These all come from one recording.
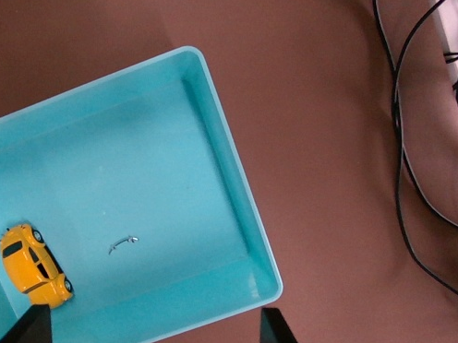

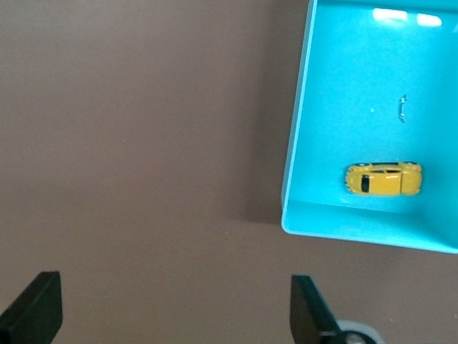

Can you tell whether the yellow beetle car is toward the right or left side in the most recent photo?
right
